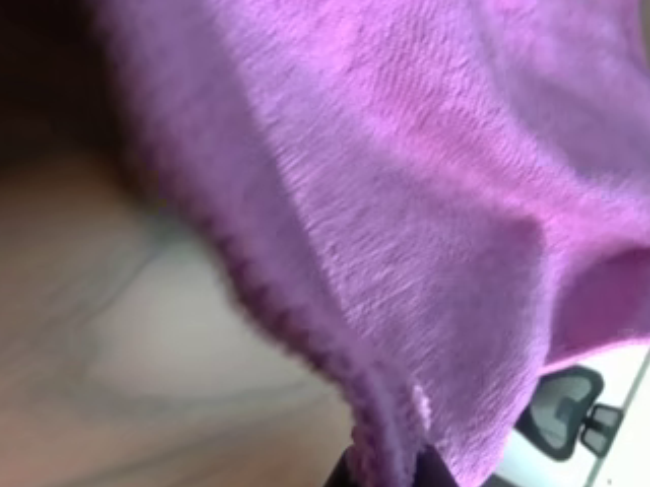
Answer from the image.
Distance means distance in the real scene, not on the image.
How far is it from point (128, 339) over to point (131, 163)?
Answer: Approx. 4.0cm.
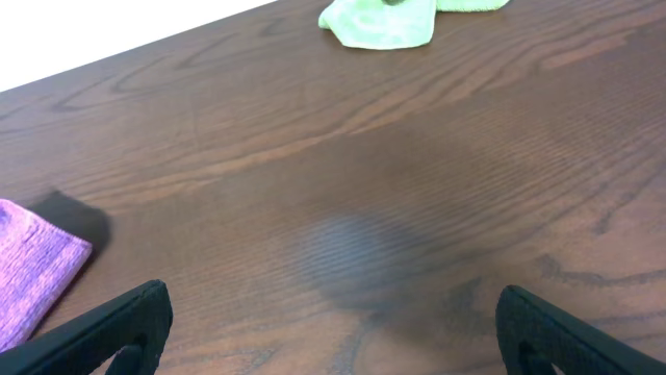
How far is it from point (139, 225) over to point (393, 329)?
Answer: Approx. 27.0cm.
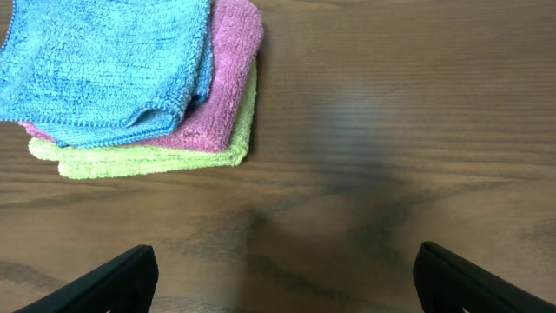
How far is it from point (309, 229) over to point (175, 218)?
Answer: Approx. 9.2cm.
